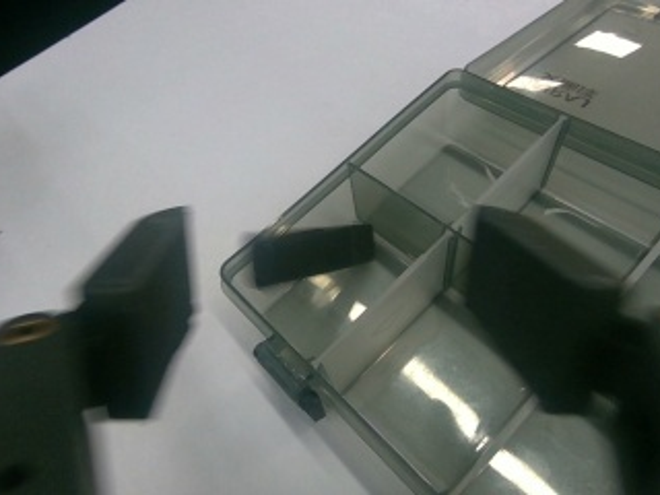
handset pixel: not in this picture
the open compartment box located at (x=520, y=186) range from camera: 6.9 inches
